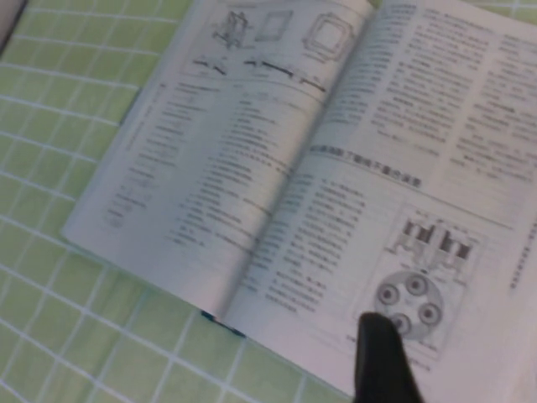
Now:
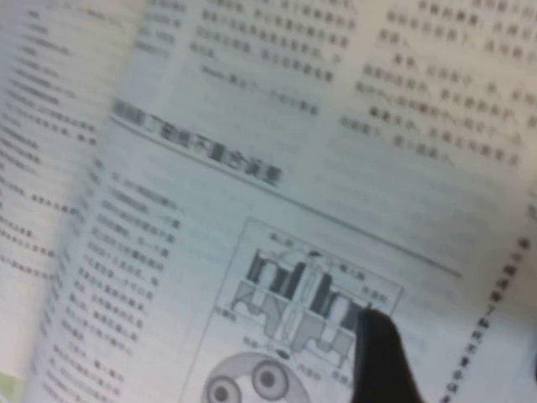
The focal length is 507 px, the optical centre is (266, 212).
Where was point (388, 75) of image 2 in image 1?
[471, 142]
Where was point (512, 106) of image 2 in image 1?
[527, 158]
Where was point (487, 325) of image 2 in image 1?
[528, 250]
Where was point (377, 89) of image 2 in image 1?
[467, 148]
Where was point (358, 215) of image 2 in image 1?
[462, 202]
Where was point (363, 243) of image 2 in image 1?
[465, 215]
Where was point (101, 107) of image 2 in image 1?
[292, 153]
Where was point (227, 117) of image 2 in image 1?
[390, 155]
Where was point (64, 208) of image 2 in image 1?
[264, 206]
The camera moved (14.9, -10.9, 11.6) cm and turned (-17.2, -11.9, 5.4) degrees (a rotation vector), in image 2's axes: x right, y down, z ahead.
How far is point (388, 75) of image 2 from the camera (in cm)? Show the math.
Match in image 1: (471, 142)
Lens distortion: small
Without the rotation = (471, 142) rotated by (17.2, 11.9, -5.4) degrees = (621, -76)
Parallax in x = 621 − 388 = 233 px
Pixels from centre = 621 − 266 = 355 px
Depth = (focal length × move right − pixels from centre × move ahead) ÷ parallax = (507 × 14.9 − 355 × 11.6) ÷ 233 = (7554.3 − 4118) ÷ 233 = 3436.3 ÷ 233 = 14.7 cm
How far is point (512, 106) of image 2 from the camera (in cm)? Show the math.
Match in image 1: (527, 158)
Lens distortion: small
Without the rotation = (527, 158) rotated by (17.2, 11.9, -5.4) degrees = (699, -67)
Parallax in x = 699 − 512 = 187 px
Pixels from centre = 699 − 266 = 433 px
Depth = (focal length × move right − pixels from centre × move ahead) ÷ parallax = (507 × 14.9 − 433 × 11.6) ÷ 187 = (7554.3 − 5022.8) ÷ 187 = 2531.5 ÷ 187 = 13.5 cm
